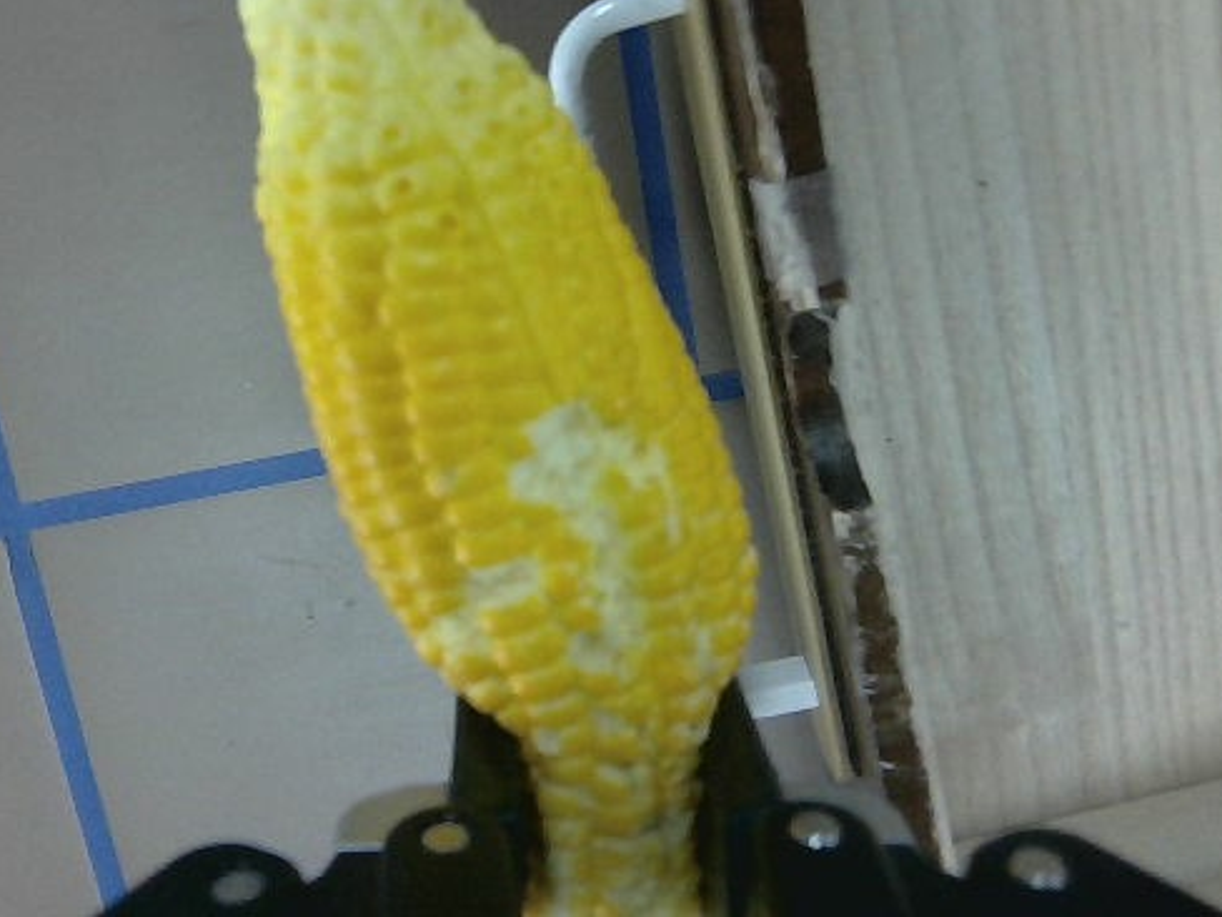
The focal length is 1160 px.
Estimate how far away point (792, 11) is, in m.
0.202
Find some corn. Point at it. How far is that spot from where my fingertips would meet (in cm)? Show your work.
Where the fingertips would meet: at (595, 737), depth ≈ 16.0 cm
Corn: at (502, 467), depth ≈ 11.9 cm
Ahead = object depth - fingertip depth = 11.9 - 16.0 = -4.1 cm
Right of the fingertips ≈ -1.3 cm
Down from the fingertips ≈ -4.2 cm
Straight-line distance = √(ahead² + right² + down²) = √((-4.1)² + (-1.3)² + (-4.2)²) = 6.0 cm
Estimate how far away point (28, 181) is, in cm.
39.3
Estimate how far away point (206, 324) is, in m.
0.405
